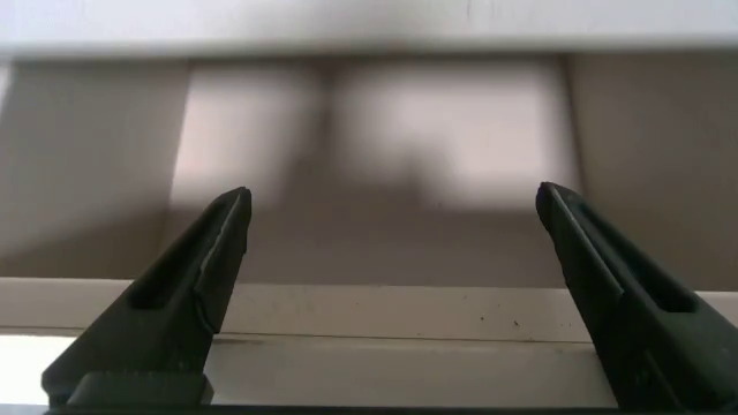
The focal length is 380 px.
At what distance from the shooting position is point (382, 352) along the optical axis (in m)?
0.115

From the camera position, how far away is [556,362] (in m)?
0.111

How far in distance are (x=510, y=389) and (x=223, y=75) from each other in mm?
321

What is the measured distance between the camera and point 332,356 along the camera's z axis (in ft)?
0.378

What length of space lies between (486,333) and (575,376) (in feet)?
0.095

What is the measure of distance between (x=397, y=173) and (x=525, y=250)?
0.110m

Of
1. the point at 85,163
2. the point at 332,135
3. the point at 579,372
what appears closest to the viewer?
the point at 579,372

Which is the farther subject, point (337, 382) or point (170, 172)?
point (170, 172)

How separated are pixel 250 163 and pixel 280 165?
0.081 feet

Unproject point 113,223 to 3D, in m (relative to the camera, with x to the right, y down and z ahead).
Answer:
(-0.167, 0.011, 0.246)

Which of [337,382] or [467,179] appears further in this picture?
[467,179]

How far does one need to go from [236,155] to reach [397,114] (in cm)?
13.6

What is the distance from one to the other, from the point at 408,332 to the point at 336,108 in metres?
0.233

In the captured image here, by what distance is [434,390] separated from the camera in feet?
0.376

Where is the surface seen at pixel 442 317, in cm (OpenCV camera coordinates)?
(2.4, 3.5, 11.9)

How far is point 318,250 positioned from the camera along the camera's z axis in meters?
0.288

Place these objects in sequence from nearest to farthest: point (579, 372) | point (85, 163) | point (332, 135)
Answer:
1. point (579, 372)
2. point (85, 163)
3. point (332, 135)

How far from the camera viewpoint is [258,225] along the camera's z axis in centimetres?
29.3

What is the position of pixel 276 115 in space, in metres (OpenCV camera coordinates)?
(-0.076, -0.076, 0.315)

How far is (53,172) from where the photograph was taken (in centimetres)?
20.5

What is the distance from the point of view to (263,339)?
4.54 inches

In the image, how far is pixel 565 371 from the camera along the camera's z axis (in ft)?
0.364
